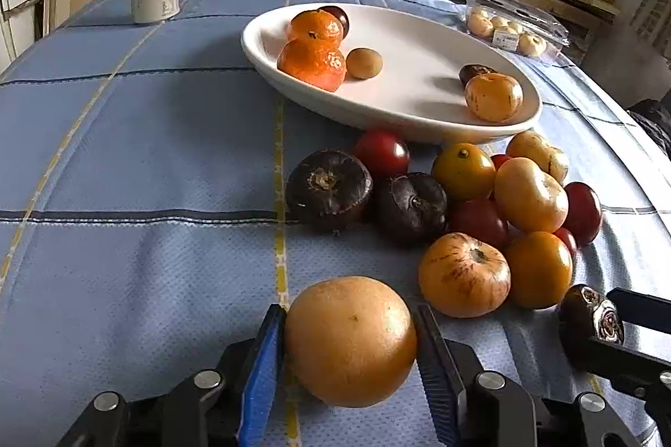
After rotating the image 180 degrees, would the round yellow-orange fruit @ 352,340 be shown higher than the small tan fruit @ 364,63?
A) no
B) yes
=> B) yes
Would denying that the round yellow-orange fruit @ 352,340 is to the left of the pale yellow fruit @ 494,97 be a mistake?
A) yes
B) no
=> A) yes
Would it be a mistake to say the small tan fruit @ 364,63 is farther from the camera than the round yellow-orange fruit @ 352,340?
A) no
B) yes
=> A) no
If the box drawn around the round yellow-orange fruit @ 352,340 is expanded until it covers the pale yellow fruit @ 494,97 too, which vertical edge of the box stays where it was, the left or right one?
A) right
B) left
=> B) left
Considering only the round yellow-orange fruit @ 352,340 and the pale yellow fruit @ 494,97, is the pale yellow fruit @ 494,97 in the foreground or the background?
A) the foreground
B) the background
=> B) the background
